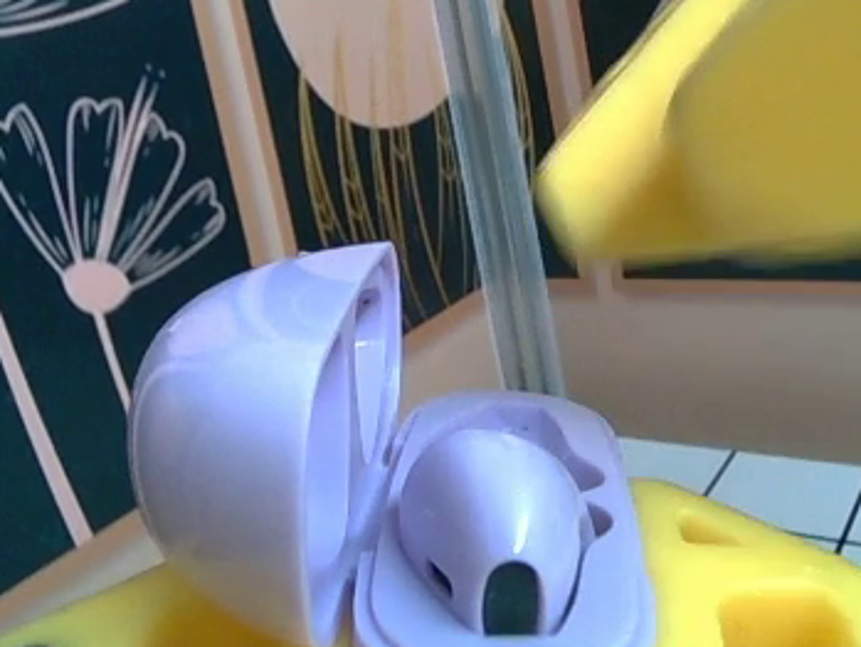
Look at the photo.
In this frame rotated by 180 degrees, is the lid to the left or right of the earbud at (497,527)?
right
If this photo is mirrored horizontally, which side of the earbud at (497,527) will the lid be on, left or right?
right
